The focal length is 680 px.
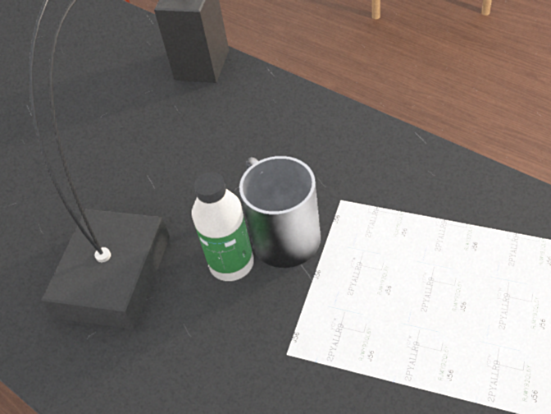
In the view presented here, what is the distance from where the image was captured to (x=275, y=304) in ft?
2.435

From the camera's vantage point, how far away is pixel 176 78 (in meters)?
0.990

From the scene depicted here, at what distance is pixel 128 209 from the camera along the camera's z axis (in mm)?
851

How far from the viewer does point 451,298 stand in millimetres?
722

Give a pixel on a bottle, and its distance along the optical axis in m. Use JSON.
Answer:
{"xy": [221, 228], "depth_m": 0.694}

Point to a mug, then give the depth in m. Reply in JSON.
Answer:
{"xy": [276, 193], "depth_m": 0.787}

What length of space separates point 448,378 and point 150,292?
335 mm

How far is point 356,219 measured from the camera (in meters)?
0.802

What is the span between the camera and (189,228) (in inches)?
32.32

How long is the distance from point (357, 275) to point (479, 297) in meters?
0.132

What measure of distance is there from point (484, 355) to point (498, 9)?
1976 mm

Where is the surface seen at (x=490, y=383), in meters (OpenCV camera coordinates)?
(0.209, 0.171, 0.659)

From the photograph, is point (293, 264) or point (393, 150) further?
point (393, 150)

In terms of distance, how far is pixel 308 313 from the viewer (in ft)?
2.396

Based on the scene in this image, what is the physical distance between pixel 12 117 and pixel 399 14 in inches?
68.39

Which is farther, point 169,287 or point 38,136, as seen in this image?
point 169,287

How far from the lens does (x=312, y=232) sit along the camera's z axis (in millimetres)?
748

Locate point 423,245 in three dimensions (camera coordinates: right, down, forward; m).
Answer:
(0.167, 0.043, 0.768)

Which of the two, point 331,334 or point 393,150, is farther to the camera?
point 393,150
